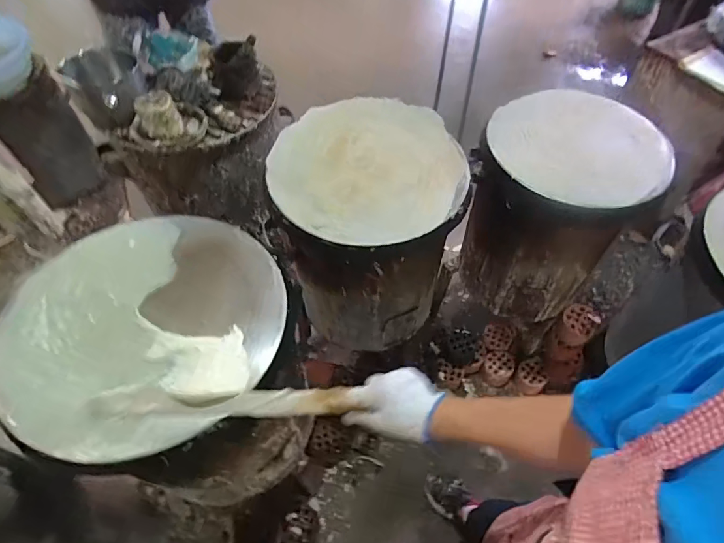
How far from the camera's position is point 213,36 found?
1.90m

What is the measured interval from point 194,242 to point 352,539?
2.989 feet

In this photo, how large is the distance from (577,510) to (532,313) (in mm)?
931

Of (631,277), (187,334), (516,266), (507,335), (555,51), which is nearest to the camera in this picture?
(187,334)

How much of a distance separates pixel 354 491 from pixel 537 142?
3.474ft

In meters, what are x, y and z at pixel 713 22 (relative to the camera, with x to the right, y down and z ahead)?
(1.198, -0.851, 1.368)

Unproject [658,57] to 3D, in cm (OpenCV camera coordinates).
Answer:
(100.6, -73.0, 138.4)

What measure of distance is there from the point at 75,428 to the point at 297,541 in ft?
2.47

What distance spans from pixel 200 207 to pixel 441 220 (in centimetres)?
57.9

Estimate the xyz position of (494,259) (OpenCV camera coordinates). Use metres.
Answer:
(0.338, -0.031, 1.080)

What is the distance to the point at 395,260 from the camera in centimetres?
83.8

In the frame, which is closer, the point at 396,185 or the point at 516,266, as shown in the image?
the point at 396,185

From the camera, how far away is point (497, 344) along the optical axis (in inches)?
56.28

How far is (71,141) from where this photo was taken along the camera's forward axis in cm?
180.3

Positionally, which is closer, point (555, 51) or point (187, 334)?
point (187, 334)

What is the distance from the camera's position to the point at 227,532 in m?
1.13

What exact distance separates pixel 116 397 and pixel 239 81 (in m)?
0.69

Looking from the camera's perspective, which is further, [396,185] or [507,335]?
[507,335]

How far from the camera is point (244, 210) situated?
1.09 m

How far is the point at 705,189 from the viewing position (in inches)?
67.86

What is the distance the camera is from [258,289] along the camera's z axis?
72.1cm

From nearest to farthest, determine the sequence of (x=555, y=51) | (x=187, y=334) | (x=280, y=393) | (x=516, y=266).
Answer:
(x=280, y=393), (x=187, y=334), (x=516, y=266), (x=555, y=51)

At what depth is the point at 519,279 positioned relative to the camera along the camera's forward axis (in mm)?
1076
